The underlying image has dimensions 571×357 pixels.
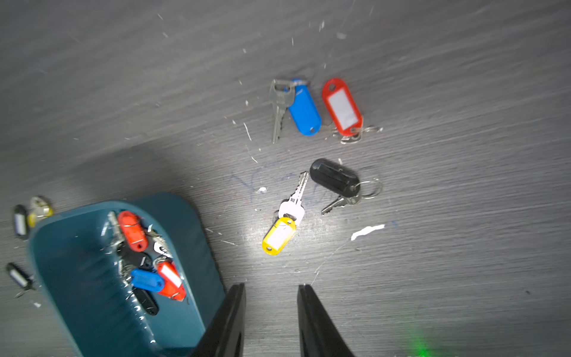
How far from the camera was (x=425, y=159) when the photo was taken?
0.177 metres

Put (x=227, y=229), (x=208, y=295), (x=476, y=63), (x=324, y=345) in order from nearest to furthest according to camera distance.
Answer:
(x=324, y=345), (x=476, y=63), (x=208, y=295), (x=227, y=229)

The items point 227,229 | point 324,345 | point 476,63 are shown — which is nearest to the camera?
point 324,345

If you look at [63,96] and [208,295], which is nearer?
[208,295]

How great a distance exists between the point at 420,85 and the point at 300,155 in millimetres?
112

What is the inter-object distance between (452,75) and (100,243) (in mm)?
392

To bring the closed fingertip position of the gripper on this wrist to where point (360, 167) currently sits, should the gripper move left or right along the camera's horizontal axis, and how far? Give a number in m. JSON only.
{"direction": "right", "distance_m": 0.078}

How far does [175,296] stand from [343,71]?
301 millimetres

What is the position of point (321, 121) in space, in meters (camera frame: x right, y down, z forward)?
(0.042, -0.050, 0.185)

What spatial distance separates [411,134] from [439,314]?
177mm

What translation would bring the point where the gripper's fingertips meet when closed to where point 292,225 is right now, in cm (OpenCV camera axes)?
(1.6, -0.6, 11.5)

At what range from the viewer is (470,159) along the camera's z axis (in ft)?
0.558

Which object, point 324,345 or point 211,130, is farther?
point 211,130

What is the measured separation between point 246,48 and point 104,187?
0.234m

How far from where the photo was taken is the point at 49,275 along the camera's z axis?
0.198 m

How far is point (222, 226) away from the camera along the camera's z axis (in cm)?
23.1

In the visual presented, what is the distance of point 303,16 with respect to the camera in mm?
169

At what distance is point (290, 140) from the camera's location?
0.194 metres

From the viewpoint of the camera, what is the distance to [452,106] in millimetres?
164

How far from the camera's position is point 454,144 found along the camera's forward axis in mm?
170

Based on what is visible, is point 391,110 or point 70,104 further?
point 70,104

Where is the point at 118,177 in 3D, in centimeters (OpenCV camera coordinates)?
(-19.2, -0.3, 24.3)

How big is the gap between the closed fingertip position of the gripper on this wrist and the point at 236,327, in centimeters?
2.5

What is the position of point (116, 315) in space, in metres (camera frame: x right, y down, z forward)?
(-0.198, 0.156, 0.247)

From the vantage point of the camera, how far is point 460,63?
0.157 meters

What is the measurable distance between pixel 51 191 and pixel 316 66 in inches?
14.48

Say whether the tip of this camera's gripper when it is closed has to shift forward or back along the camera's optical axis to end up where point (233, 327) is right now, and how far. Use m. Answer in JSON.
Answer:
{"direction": "back", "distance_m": 0.025}
